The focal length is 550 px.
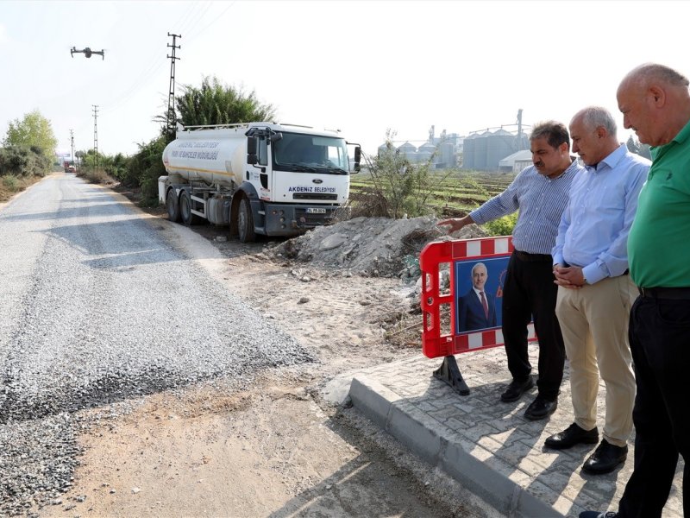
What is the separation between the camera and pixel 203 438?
409cm

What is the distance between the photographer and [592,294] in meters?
3.12

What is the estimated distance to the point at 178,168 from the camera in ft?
64.1

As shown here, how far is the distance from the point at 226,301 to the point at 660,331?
6523 millimetres

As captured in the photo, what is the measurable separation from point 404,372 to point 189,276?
233 inches

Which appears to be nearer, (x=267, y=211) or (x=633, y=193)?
(x=633, y=193)

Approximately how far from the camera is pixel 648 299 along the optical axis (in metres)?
2.35

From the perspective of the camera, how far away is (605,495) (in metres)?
2.99

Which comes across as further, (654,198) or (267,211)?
(267,211)

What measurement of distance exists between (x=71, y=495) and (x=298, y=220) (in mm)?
10514

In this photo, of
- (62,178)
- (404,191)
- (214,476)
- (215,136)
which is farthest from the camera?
(62,178)

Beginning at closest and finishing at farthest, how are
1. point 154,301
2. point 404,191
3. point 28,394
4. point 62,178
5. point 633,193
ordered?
point 633,193
point 28,394
point 154,301
point 404,191
point 62,178

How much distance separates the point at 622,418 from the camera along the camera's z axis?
3.18 meters

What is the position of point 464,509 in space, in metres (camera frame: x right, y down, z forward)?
(0.70, 1.48, 3.22)

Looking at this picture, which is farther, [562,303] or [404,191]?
[404,191]

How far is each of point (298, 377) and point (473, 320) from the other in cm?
177

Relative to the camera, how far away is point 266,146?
43.0 feet

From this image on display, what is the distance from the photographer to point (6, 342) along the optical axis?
5.96 m

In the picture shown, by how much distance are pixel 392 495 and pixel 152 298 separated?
572 centimetres

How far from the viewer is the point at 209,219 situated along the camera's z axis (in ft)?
53.8

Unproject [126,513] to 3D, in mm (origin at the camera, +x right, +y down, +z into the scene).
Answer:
(-1285, 1492, 3195)

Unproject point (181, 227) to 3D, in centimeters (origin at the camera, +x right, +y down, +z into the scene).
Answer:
(-546, -105, 1817)

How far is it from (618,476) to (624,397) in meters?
0.46
